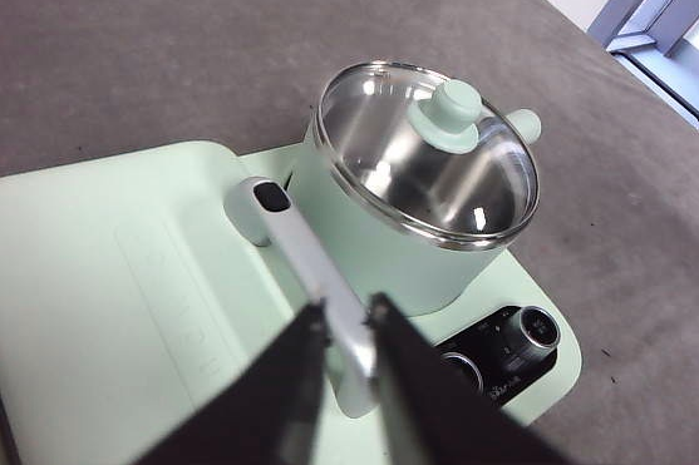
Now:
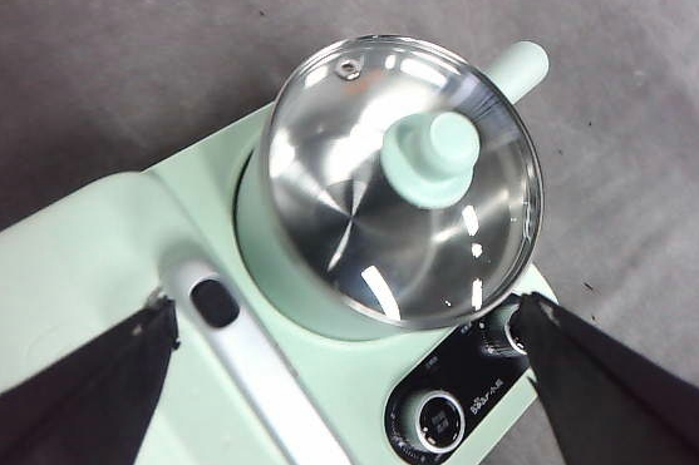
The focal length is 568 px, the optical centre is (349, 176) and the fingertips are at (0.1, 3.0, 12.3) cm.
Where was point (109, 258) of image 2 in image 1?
[187, 186]
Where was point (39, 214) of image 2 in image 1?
[138, 152]
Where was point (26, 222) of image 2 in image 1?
[126, 155]
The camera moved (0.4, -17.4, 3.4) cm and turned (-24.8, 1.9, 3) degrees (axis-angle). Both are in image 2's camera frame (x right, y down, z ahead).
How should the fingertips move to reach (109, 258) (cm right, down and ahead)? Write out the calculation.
In image 1: (187, 186)
Lens distortion: small
Corrected for the turn = (187, 186) rotated by (24.8, -1.9, -3) degrees = (144, -65)
Shift in y = -65 - 258 = -323 px
Pixels from centre = -65 - 176 = -241 px
Depth = (focal length * move down - pixels from centre * move ahead) / shift = (568 * (-17.4) - (-241) * 3.4) / (-323) = (-9883.2 - (-819.4)) / (-323) = -9063.8 / (-323) = 28.1 cm
Right of the camera = (x - centre x) * depth / focal length = (109 - 349) * 28.1 / 568 = -11.9 cm
Down from the camera = (y - centre y) * depth / focal length = (258 - 176) * 28.1 / 568 = 4.1 cm
Offset = (right, down, depth) - fingertips = (-11.9, 4.1, 28.1) - (0.1, 3.0, 12.3) = (-12.0, 1.1, 15.8) cm
Is that point where the fingertips would close? no
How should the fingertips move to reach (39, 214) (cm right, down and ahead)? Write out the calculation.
In image 1: (138, 152)
Lens distortion: small
Corrected for the turn = (138, 152) rotated by (24.8, -1.9, -3) degrees = (81, -104)
Shift in y = -104 - 214 = -318 px
Pixels from centre = -104 - 176 = -280 px
Depth = (focal length * move down - pixels from centre * move ahead) / shift = (568 * (-17.4) - (-280) * 3.4) / (-318) = (-9883.2 - (-952)) / (-318) = -8931.2 / (-318) = 28.1 cm
Right of the camera = (x - centre x) * depth / focal length = (39 - 349) * 28.1 / 568 = -15.3 cm
Down from the camera = (y - centre y) * depth / focal length = (214 - 176) * 28.1 / 568 = 1.9 cm
Offset = (right, down, depth) - fingertips = (-15.3, 1.9, 28.1) - (0.1, 3.0, 12.3) = (-15.4, -1.1, 15.8) cm
Is that point where the fingertips would close? no
